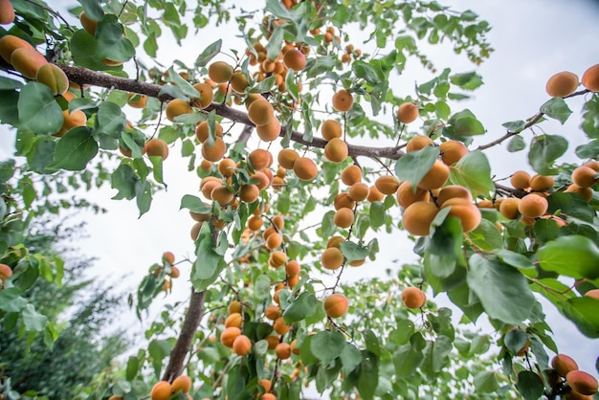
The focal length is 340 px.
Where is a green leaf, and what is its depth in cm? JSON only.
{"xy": [500, 289], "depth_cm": 35.3}
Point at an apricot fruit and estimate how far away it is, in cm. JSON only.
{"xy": [419, 217], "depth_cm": 40.6}
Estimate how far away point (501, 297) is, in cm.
34.8
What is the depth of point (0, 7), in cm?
50.9
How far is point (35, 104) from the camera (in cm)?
45.6
